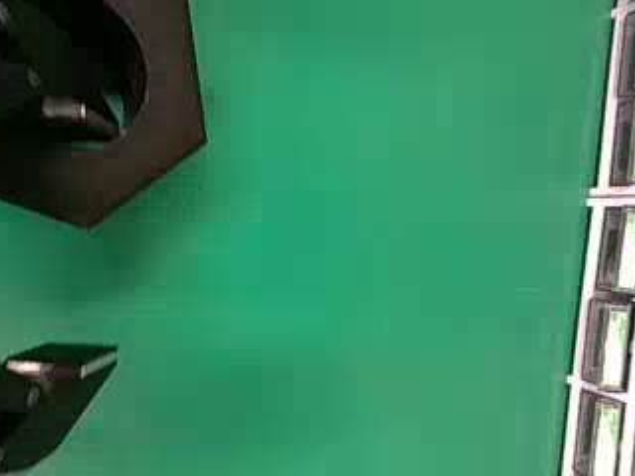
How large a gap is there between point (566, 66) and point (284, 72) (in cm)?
25.3

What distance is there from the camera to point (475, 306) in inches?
13.41

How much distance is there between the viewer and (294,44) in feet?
0.94

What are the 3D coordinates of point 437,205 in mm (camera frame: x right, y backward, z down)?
(90, -325, -25)

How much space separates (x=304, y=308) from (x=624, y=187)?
29.2 cm

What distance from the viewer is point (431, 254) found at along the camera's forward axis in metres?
0.32

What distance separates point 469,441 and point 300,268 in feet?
0.66

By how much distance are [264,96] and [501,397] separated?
0.30m

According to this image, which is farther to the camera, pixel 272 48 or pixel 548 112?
pixel 548 112

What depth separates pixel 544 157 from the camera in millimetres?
365

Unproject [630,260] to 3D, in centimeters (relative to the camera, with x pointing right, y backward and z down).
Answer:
(25.6, -35.6, 1.9)

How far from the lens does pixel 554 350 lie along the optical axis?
37.9cm

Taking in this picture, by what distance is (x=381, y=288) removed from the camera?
312 mm

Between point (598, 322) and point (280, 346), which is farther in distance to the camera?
point (598, 322)

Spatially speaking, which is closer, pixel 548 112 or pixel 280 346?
pixel 280 346

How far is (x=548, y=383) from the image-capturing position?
37.8 centimetres

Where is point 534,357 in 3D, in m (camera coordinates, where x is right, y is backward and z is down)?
(0.186, -0.370, 0.103)

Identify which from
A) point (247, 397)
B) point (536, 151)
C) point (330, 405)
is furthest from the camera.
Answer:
point (536, 151)

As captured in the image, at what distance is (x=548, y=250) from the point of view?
370mm

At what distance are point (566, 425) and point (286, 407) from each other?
10.43 inches

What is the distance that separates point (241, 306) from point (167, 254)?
0.06 metres

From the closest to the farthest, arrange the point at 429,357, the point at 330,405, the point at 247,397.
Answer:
the point at 247,397 → the point at 330,405 → the point at 429,357

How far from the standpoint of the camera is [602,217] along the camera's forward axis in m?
0.38
